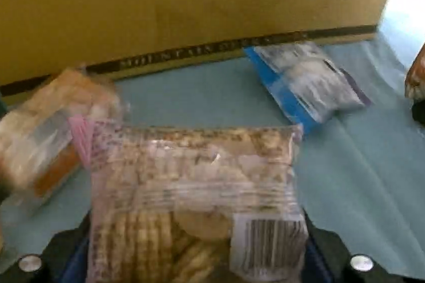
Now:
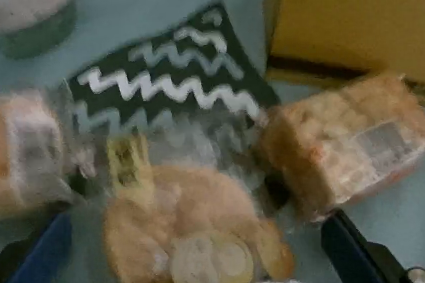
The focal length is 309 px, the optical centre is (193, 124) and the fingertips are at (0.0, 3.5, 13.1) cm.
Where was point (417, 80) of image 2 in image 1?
[115, 61]
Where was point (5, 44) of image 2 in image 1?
out of view
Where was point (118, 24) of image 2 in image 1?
out of view
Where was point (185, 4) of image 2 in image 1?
out of view
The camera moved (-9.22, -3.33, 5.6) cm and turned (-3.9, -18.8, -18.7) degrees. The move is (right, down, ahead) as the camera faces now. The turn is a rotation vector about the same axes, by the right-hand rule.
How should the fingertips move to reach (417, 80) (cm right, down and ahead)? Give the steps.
In image 1: (115, 61)
Lens distortion: too large to triangulate
Depth by eye ≈ 13.7 cm
Right of the camera ≈ 12.4 cm
Down from the camera ≈ -2.4 cm
From the fingertips = (right, down, depth) - fingertips = (12.4, -2.4, 13.7) - (0.0, 3.5, 13.1) = (12.4, -5.9, 0.6) cm
Would closing now pinch that exact spot? no
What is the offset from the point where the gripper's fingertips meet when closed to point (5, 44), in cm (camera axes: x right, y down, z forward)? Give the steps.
In image 1: out of view, so can't triangulate
Depth by eye ≈ 17.7 cm
Right of the camera ≈ -12.8 cm
Down from the camera ≈ -5.4 cm
From the fingertips = (right, down, depth) - fingertips = (-12.8, -5.4, 17.7) - (0.0, 3.5, 13.1) = (-12.8, -8.9, 4.6) cm
Would closing now pinch that exact spot? no
